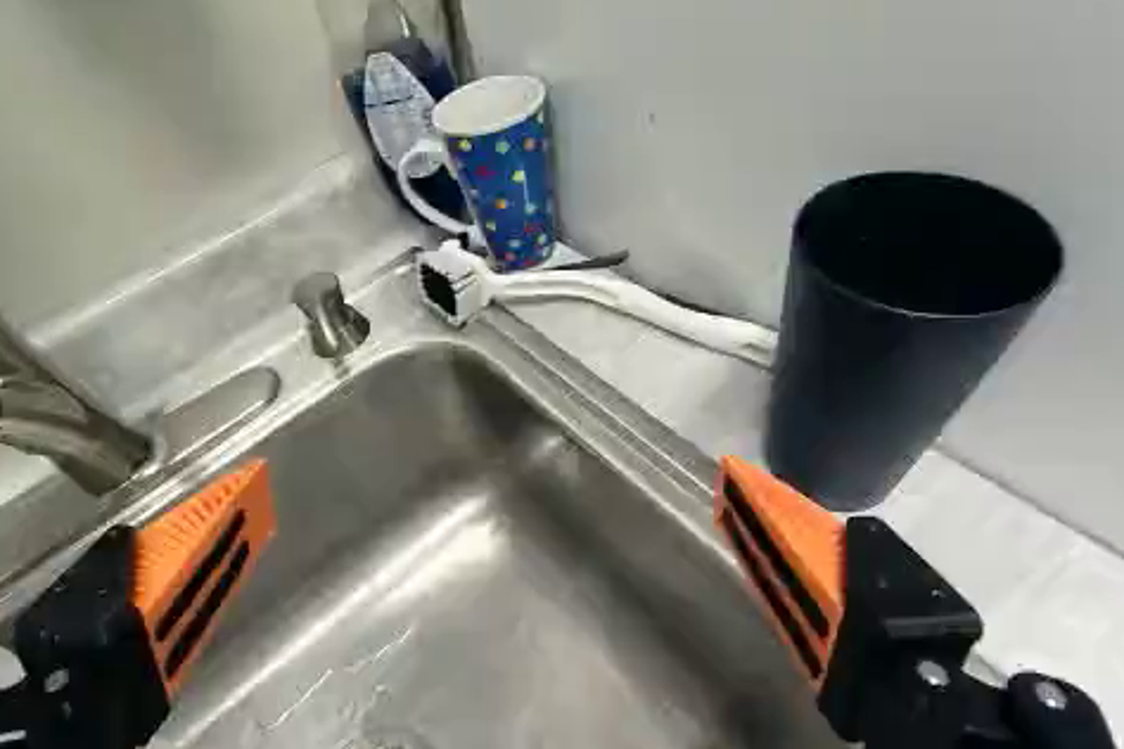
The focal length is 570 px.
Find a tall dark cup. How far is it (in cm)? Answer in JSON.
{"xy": [918, 269], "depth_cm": 25.3}
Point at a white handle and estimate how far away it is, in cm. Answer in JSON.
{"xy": [416, 150], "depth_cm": 43.7}
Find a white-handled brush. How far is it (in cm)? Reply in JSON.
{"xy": [458, 285], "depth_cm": 44.6}
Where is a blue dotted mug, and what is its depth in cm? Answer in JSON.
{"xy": [492, 122], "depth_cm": 42.0}
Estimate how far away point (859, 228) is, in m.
0.251
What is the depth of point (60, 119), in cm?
39.2
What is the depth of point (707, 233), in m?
0.379
